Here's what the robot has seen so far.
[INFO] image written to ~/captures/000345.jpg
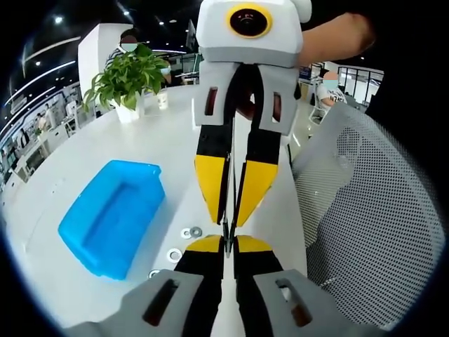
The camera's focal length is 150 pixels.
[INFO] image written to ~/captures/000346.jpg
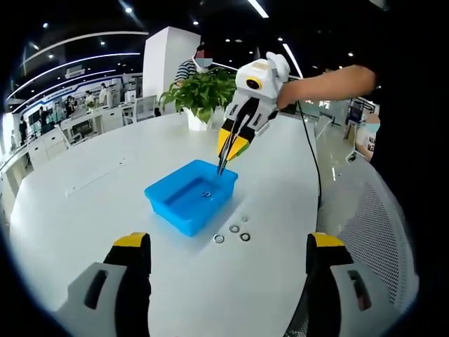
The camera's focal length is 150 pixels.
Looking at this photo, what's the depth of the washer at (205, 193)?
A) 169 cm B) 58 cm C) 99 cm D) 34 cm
D

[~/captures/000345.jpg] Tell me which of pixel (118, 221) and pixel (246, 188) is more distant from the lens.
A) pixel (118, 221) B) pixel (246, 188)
A

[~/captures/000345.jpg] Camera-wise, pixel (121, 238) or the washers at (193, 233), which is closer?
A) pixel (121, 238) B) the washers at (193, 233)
A

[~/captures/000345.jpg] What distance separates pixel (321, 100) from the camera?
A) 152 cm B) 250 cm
A

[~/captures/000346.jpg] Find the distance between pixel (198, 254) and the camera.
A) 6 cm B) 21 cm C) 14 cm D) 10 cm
B

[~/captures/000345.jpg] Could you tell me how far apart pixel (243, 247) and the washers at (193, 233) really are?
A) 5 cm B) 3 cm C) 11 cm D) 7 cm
C

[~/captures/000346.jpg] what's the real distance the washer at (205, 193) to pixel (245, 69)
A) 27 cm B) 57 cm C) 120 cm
A

